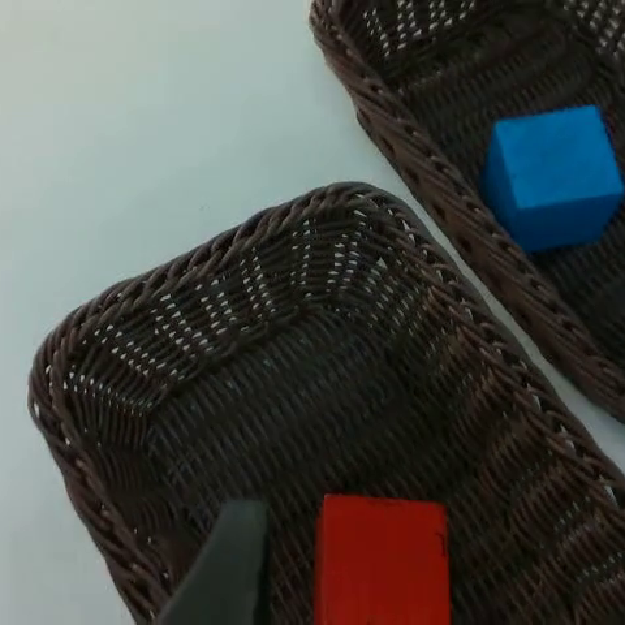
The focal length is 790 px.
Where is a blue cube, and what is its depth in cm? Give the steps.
Location: (552, 182)
Endpoints: (540, 115), (561, 244)
Size in pixels = √((561 − 540)² + (244 − 115)²) = 131 px
Real size ≈ 6.5 cm
Depth = focal length × real size / size in pixels = 790 × 6.5 / 131 = 39.2 cm
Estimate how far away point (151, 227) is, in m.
0.441
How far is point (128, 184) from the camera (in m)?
0.453
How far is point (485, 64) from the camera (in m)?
0.464
